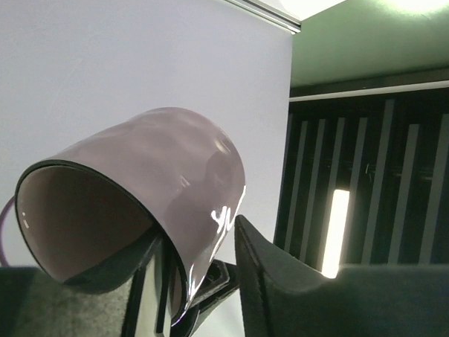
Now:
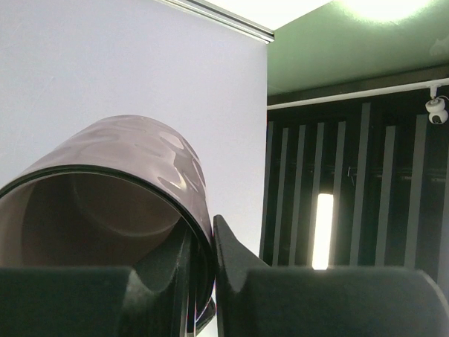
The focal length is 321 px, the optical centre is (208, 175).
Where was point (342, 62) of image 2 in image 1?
[368, 56]
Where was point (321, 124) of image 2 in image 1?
[342, 119]
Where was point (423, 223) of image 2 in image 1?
[441, 225]
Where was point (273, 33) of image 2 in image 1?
[300, 24]
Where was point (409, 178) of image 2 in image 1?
[429, 178]
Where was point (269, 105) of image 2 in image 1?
[290, 97]
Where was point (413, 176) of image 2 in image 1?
[434, 177]
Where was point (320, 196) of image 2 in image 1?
[336, 191]
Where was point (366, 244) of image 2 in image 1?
[380, 243]
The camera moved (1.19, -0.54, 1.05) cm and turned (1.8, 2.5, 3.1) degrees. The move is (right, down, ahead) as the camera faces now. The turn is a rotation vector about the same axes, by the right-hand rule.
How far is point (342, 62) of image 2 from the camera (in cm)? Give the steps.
In image 1: (368, 56)
Lens distortion: small
With the camera's turn undone = (368, 56) rotated by (-1.8, -2.5, -3.1) degrees = (343, 62)
Disparity in x = 343 - 342 = 1 px, too small to triangulate
Estimated depth: about 157.7 cm
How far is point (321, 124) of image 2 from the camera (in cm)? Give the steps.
In image 1: (342, 119)
Lens distortion: small
With the camera's turn undone = (342, 119) rotated by (-1.8, -2.5, -3.1) degrees = (322, 124)
Disparity in x = 322 - 321 = 1 px, too small to triangulate
Estimated depth: about 224.6 cm
